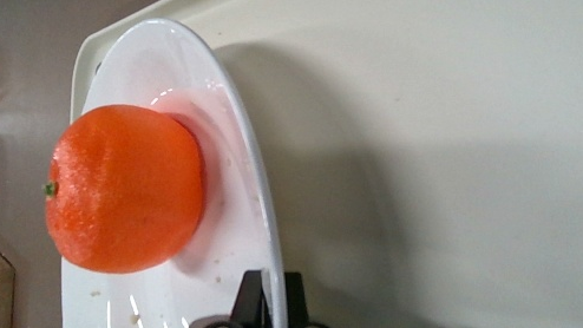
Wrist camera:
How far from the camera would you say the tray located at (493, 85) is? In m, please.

0.129 meters

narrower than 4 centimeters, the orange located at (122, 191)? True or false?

false

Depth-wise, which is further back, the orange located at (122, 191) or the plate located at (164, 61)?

the plate

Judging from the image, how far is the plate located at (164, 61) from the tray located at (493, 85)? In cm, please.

14.5 centimeters

